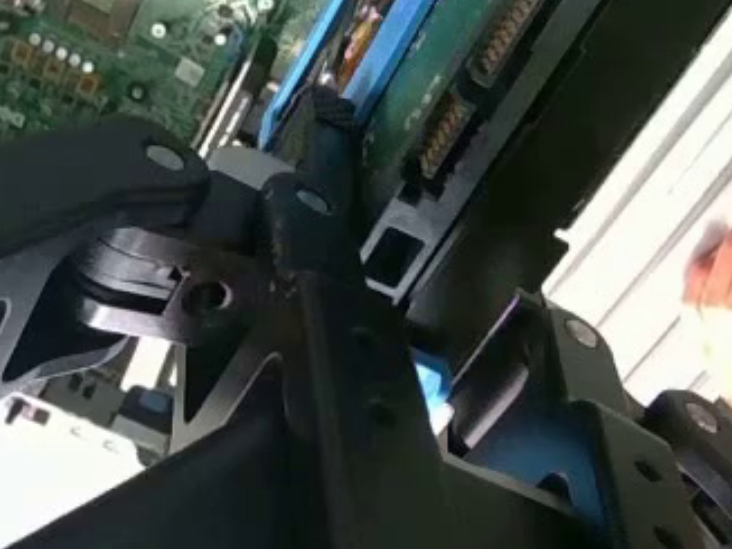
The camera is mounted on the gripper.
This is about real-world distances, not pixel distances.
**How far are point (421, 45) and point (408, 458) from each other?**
88 millimeters

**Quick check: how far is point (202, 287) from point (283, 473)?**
39 millimeters

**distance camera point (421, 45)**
147 millimeters

